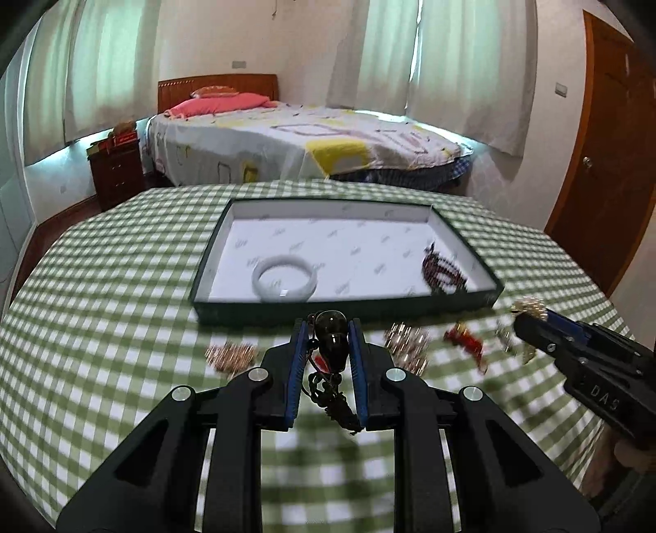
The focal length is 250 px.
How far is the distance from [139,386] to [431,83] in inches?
78.62

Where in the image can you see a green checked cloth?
(103, 308)

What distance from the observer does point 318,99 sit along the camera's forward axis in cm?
210.5

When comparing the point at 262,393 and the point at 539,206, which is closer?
the point at 262,393

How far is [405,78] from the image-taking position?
1.439 m

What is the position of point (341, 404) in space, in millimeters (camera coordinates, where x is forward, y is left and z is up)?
(107, -6, -66)

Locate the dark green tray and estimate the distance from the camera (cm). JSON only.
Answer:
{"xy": [263, 314], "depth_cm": 20.9}

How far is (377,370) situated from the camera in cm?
8.3

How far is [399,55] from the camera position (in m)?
1.331

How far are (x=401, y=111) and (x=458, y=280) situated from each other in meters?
1.823

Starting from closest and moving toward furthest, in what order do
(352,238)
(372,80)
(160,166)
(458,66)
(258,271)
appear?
(258,271) < (352,238) < (458,66) < (160,166) < (372,80)

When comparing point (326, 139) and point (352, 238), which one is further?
point (326, 139)

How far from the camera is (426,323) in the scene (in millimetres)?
241

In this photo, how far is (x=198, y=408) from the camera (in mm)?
64

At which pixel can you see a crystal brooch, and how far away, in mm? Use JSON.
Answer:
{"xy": [406, 342], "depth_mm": 206}

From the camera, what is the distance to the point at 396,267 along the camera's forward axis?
0.309m

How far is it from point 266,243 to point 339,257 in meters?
0.098

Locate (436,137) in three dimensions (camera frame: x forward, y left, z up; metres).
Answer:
(1.330, -0.671, 0.795)

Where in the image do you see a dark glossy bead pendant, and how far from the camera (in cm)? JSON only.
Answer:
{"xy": [334, 340], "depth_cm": 11.6}

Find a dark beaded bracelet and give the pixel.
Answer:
[443, 269]

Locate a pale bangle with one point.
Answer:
(285, 279)

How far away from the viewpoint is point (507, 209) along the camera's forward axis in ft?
4.663

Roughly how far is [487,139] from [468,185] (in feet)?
1.258
